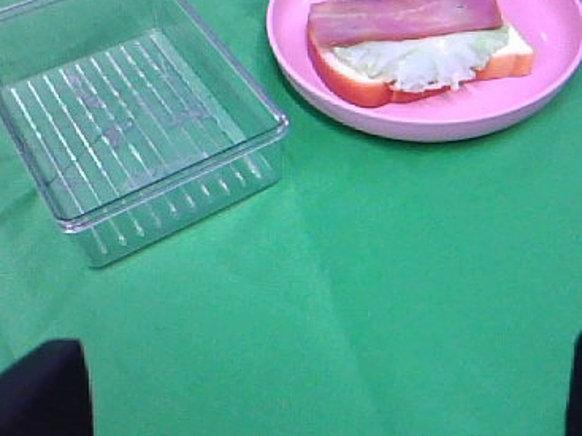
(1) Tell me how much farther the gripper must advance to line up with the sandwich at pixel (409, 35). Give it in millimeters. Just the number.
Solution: 406
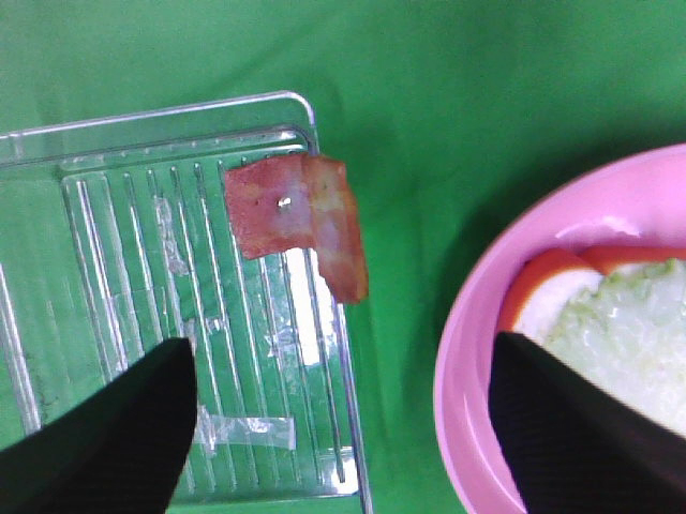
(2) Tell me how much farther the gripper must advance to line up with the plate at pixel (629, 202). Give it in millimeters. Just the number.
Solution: 104
